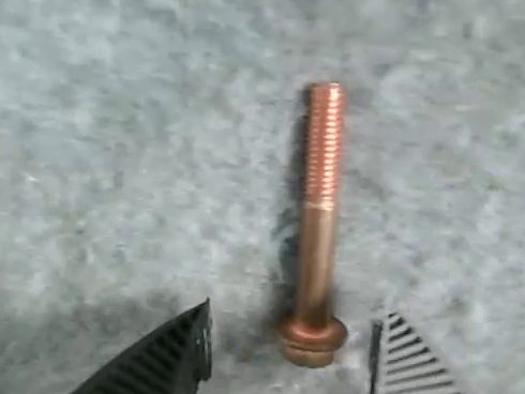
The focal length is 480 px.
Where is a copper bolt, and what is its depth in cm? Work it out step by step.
Location: (317, 216)
Edge pixels: (313, 84), (313, 366)
Size in pixels = 366 - 84 = 282 px
True size: about 7.6 cm
Depth = focal length * true size / size in pixels = 480 * 7.6 / 282 = 12.9 cm
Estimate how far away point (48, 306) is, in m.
0.150
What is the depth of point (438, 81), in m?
0.114
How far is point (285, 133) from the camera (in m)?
0.122
